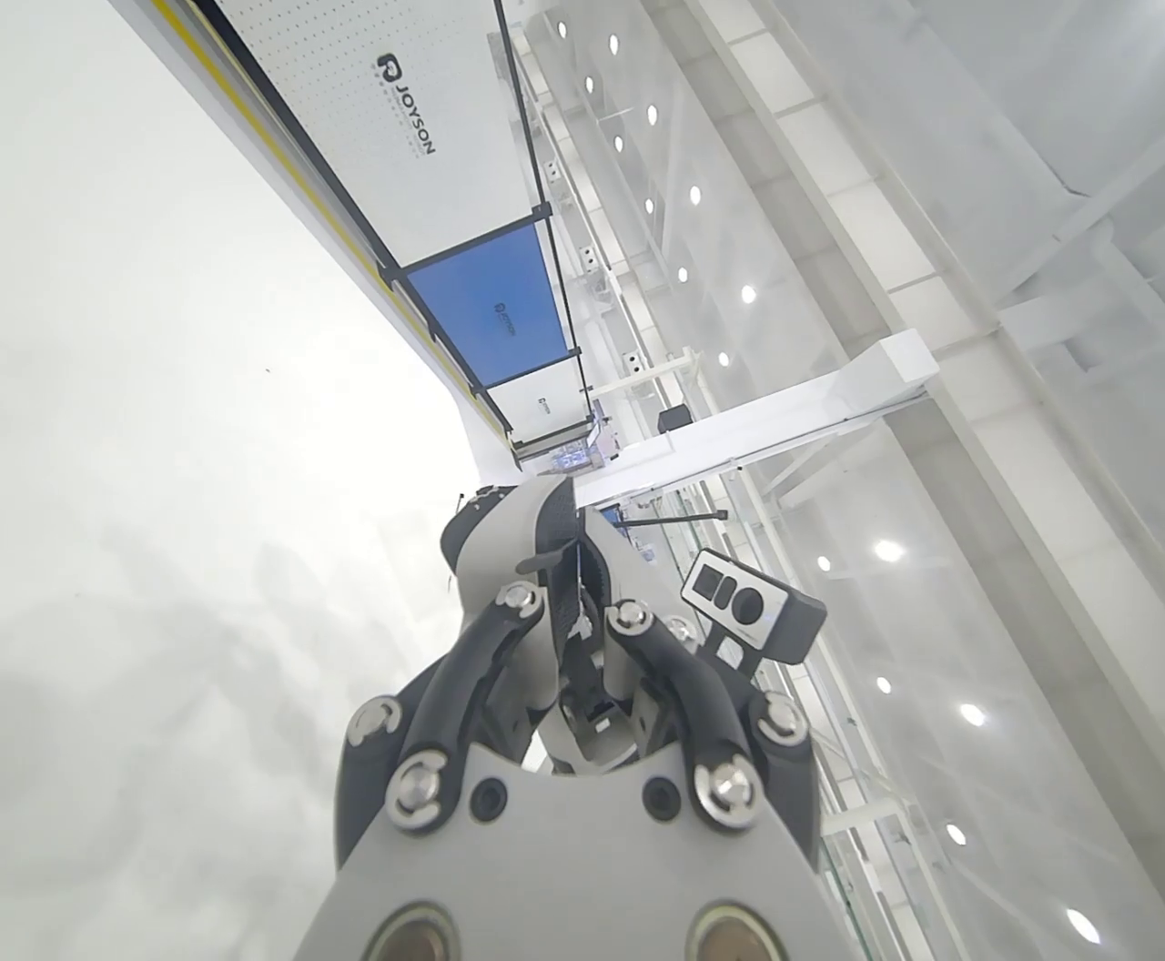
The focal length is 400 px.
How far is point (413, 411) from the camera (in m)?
0.480
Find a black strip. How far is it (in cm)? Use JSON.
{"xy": [540, 211], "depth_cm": 179.2}
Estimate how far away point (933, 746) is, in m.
3.455
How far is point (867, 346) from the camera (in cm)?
328.4
